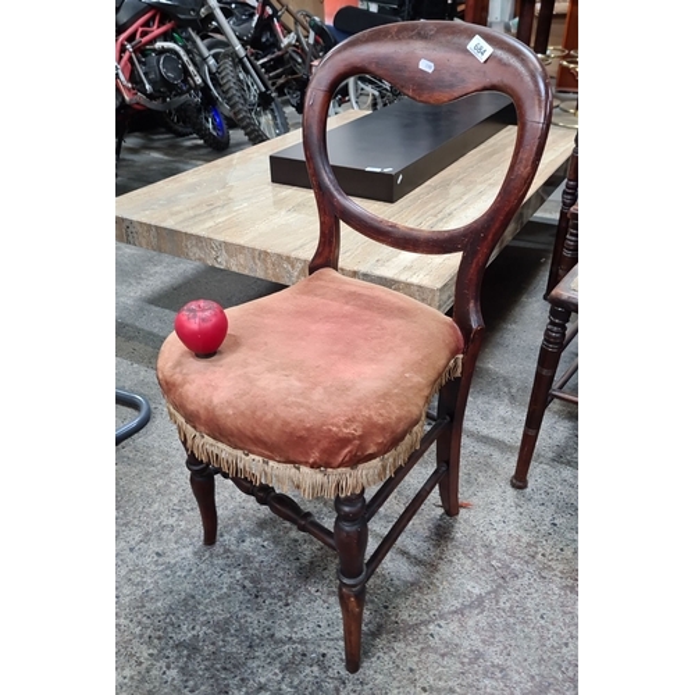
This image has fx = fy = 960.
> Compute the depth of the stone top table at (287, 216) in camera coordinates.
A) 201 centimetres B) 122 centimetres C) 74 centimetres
A
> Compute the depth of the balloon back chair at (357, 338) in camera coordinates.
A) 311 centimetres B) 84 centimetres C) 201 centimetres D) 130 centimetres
D
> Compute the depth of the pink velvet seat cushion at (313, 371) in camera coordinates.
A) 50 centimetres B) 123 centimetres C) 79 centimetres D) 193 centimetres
B
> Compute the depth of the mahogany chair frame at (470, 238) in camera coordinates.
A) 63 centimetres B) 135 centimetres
B
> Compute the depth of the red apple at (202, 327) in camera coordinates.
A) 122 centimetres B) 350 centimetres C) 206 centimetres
A
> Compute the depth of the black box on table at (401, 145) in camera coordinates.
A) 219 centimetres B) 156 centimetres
A
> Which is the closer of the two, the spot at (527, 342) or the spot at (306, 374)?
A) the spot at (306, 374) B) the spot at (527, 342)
A
